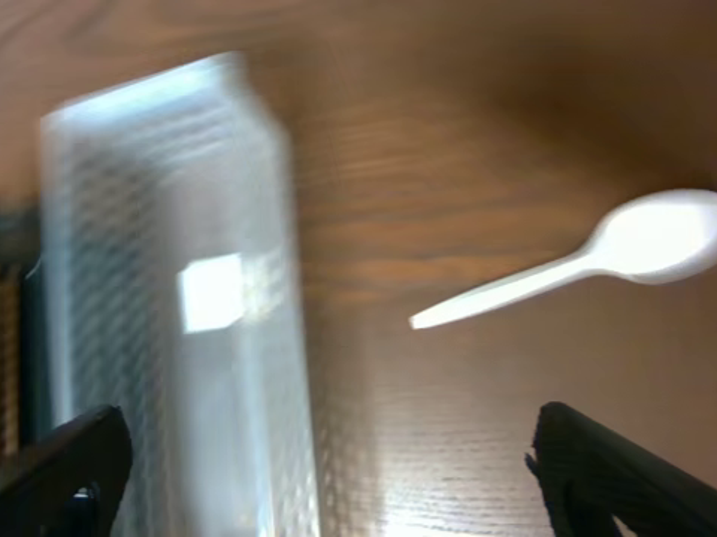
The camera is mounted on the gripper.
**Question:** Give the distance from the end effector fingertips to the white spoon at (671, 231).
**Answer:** 24.4 cm.

